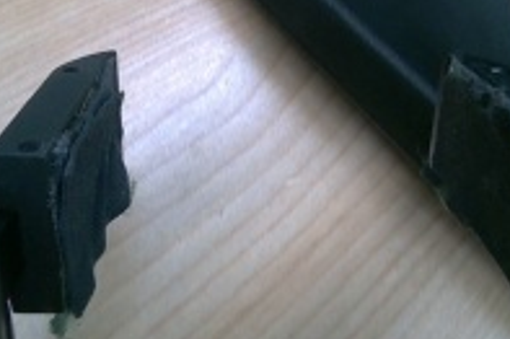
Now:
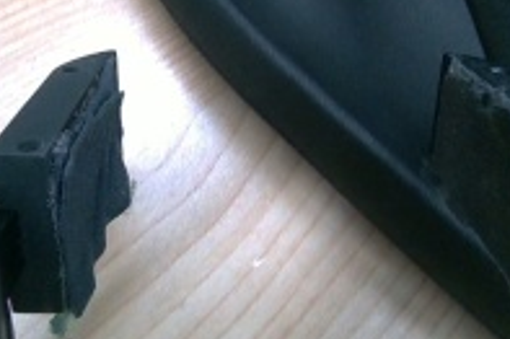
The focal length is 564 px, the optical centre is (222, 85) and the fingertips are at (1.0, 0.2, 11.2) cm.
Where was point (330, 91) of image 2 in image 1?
[366, 24]
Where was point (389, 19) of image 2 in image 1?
out of view
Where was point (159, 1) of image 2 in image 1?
out of view
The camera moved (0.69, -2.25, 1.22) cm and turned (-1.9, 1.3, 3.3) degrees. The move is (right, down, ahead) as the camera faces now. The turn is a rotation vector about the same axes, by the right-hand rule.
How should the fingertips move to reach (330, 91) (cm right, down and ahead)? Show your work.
Same point in image 1: (366, 24)
Lens distortion: small
Corrected for the turn = (366, 24) rotated by (1.9, -1.3, -3.3) degrees = (349, -2)
Shift in y = -2 − 91 = -93 px
Pixels from centre = -2 − 85 = -87 px
Depth = (focal length × move down − pixels from centre × move ahead) / shift = (564 × (-2.25) − (-87) × 1.22) / (-93) = (-1269 − (-106.14)) / (-93) = -1162.86 / (-93) = 12.5 cm
Right of the camera = (x − centre x) × depth / focal length = (330 − 222) × 12.5 / 564 = 2.4 cm
Down from the camera = (y − centre y) × depth / focal length = (91 − 85) × 12.5 / 564 = 0.1 cm
From the fingertips = (right, down, depth) − fingertips = (2.4, 0.1, 12.5) − (1.0, 0.2, 11.2) = (1.4, -0.1, 1.3) cm
Between the fingers? maybe
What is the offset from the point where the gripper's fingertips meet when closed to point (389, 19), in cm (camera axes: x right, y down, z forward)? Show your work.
Same point in image 1: out of view, so can't triangulate
Depth ≈ 14.4 cm
Right of the camera = (x − centre x) × depth / focal length = (389 − 222) × 14.4 / 564 = 4.3 cm
Down from the camera = (y − centre y) × depth / focal length = (19 − 85) × 14.4 / 564 = -1.7 cm
From the fingertips = (right, down, depth) − fingertips = (4.3, -1.7, 14.4) − (1.0, 0.2, 11.2) = (3.3, -1.9, 3.2) cm
Between the fingers? no
